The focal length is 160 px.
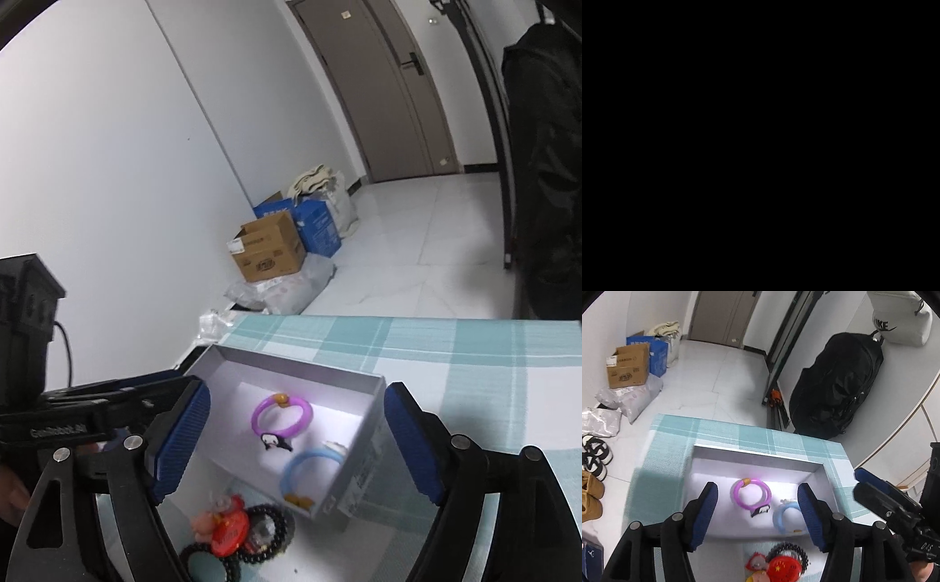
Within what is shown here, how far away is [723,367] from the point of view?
141.7 cm

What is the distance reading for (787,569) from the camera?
0.420ft

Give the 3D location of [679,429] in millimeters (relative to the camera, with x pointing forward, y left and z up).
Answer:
(241, 139, 14)

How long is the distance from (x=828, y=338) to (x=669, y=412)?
3.378 ft

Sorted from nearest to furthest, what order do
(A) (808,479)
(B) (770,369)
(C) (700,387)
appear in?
(A) (808,479) → (C) (700,387) → (B) (770,369)

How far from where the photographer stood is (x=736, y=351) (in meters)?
1.928

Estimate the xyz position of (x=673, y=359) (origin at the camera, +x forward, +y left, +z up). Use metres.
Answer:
(1.166, 0.805, 0.734)

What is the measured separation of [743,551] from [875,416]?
1.719ft

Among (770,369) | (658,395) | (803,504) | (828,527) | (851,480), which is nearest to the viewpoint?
(828,527)

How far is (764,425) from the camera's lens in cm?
101.2

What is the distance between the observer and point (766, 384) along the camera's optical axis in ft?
4.690

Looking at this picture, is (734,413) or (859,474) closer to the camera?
(859,474)

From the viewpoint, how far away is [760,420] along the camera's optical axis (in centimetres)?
103.3

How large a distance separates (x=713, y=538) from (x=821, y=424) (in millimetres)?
485

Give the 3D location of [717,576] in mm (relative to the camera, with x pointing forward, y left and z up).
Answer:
(116, 48, -156)

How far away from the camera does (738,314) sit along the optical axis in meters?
1.682

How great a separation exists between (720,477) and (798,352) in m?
1.179

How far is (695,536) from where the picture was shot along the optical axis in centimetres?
5.9

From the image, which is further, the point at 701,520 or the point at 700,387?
the point at 700,387

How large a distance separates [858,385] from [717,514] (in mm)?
473

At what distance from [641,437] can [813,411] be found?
807 mm

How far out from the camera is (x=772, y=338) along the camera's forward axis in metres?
2.002

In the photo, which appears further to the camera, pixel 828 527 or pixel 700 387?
pixel 700 387
